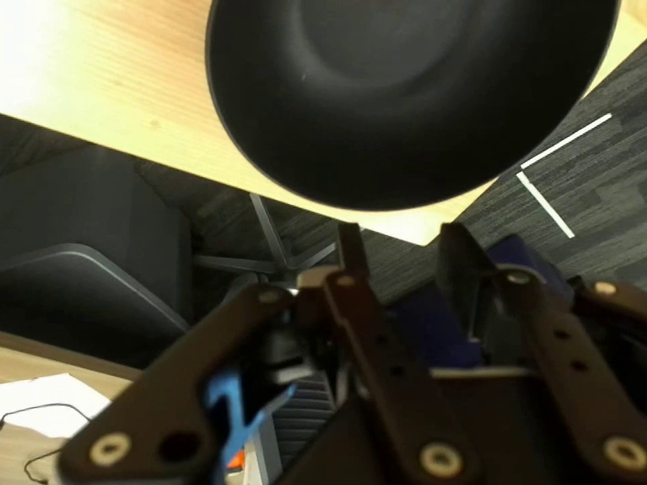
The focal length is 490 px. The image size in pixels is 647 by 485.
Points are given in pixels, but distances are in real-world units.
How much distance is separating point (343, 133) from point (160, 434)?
0.738 ft

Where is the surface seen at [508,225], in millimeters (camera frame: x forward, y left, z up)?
(1531, -575, 53)

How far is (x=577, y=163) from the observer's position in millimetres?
1364

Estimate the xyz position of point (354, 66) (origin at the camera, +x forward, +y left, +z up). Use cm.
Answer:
(27.1, -1.7, 9.7)

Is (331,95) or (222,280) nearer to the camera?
(331,95)

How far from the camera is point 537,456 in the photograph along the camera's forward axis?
3.00 inches

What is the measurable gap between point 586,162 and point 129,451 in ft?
4.962

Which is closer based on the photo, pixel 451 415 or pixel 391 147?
pixel 451 415

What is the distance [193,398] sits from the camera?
0.086 meters

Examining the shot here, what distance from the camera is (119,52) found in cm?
25.8

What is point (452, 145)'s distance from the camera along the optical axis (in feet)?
0.915

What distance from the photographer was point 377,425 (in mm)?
78

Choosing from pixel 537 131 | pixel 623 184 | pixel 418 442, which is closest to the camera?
pixel 418 442

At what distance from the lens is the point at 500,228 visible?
5.033 ft

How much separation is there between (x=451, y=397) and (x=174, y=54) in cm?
23.8

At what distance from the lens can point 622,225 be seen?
5.064 ft

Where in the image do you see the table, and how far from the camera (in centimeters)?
[145, 87], 27.5 centimeters

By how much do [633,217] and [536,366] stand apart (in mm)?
1699
